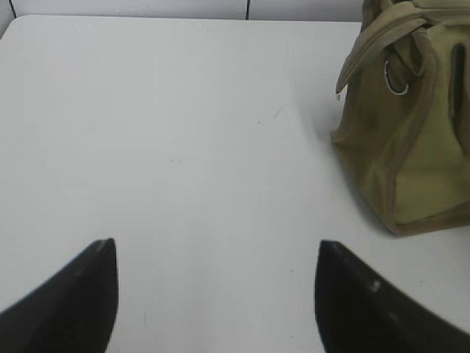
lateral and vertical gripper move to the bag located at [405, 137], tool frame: right 0.165 m, then down 0.038 m
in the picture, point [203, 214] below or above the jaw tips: above
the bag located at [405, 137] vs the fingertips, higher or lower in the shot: higher
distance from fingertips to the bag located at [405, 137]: 0.294 m
